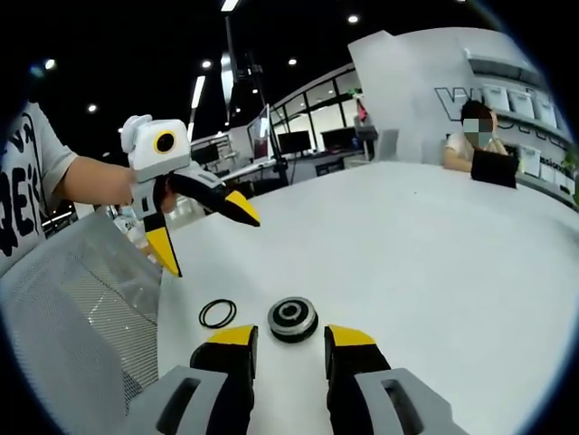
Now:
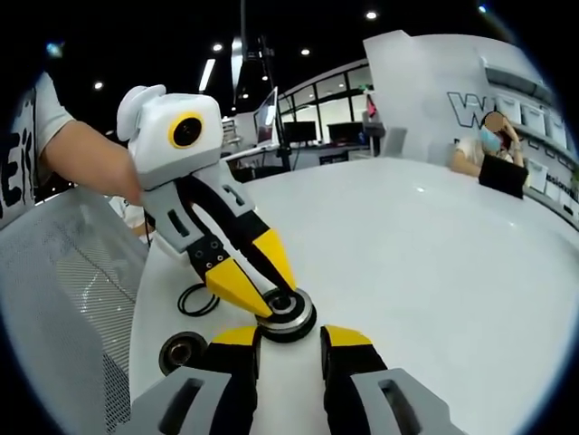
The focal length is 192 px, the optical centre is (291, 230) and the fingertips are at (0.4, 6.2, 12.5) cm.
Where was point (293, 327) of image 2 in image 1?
[297, 330]
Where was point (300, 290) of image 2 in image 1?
[303, 298]
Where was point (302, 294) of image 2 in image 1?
[305, 302]
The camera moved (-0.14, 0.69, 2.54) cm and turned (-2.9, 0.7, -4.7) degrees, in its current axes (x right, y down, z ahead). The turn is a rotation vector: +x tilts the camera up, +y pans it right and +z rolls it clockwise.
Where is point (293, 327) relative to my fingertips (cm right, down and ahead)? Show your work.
Match in image 1: (297, 330)
Lens distortion: too large to triangulate
Estimated depth ≈ 11.1 cm
Right of the camera ≈ 0.1 cm
Down from the camera ≈ 6.1 cm
From the fingertips = (right, down, depth) − fingertips = (0.1, 6.1, 11.1) − (0.4, 6.2, 12.5) = (-0.3, -0.1, -1.4) cm
Between the fingers? yes
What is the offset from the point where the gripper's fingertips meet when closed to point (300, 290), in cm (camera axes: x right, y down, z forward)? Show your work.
Match in image 1: (303, 298)
Lens distortion: small
Without the rotation = (303, 298) rotated by (2.9, -0.7, 4.7) degrees = (295, 288)
Shift in x = 295 − 300 = -5 px, too small to triangulate
Estimated depth ≈ 13.8 cm
Right of the camera = (x − centre x) × depth ÷ focal length = (300 − 291) × 13.8 ÷ 192 = 0.6 cm
Down from the camera = (y − centre y) × depth ÷ focal length = (290 − 230) × 13.8 ÷ 192 = 4.3 cm
From the fingertips = (right, down, depth) − fingertips = (0.6, 4.3, 13.8) − (0.4, 6.2, 12.5) = (0.2, -1.9, 1.3) cm
Between the fingers? maybe
